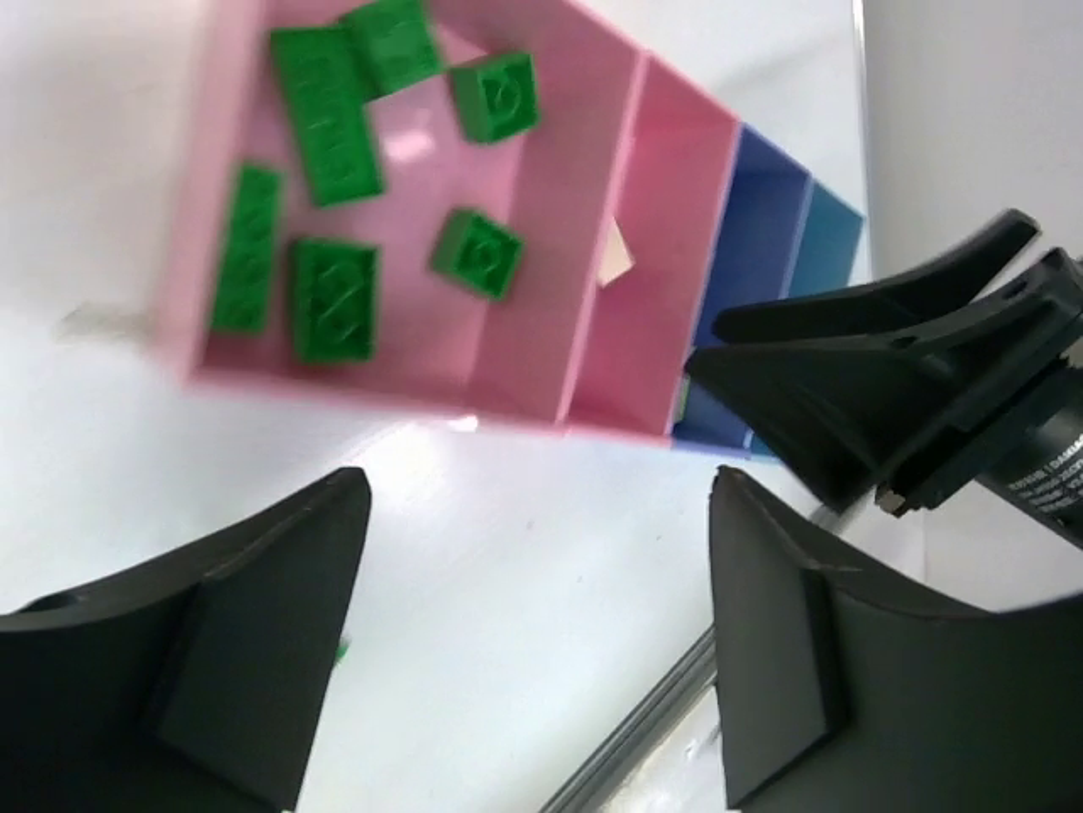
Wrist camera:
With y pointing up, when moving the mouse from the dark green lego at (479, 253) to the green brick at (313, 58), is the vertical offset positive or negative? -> Positive.
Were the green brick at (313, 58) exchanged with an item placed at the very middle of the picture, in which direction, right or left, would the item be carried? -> Left.
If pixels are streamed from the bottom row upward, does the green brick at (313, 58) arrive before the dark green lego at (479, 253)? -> No.
